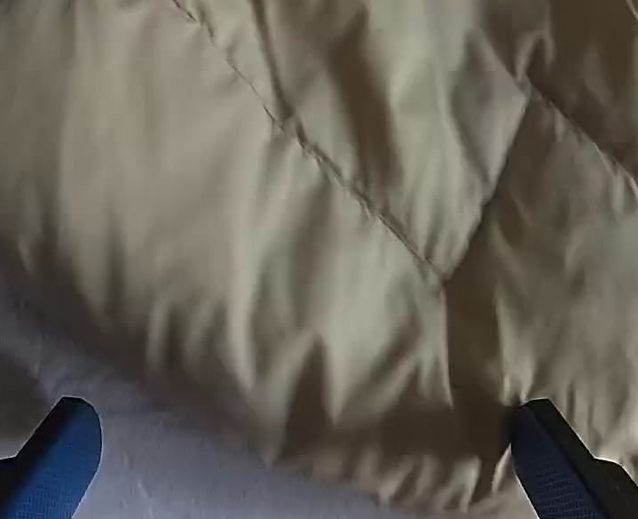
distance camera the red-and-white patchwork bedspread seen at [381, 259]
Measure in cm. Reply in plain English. I don't see any red-and-white patchwork bedspread in this image.
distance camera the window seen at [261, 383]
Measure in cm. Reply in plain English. I can't answer that: there isn't a window in the photo.
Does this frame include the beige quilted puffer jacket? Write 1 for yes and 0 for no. 1
